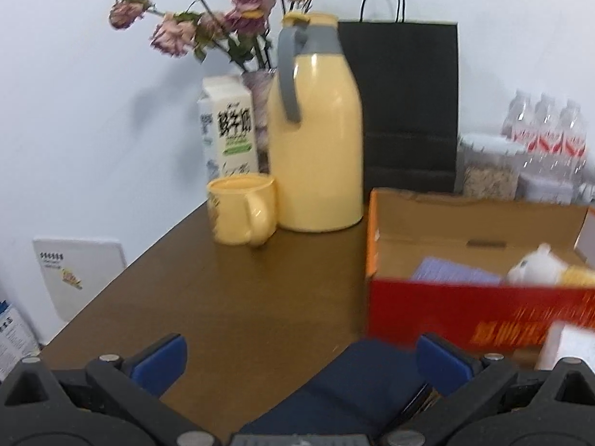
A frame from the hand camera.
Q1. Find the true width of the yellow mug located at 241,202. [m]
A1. 0.093 m

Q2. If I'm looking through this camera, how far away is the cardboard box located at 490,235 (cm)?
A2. 44.0 cm

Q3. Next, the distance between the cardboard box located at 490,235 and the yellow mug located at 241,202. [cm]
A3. 33.5 cm

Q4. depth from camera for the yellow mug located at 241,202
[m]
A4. 0.455 m

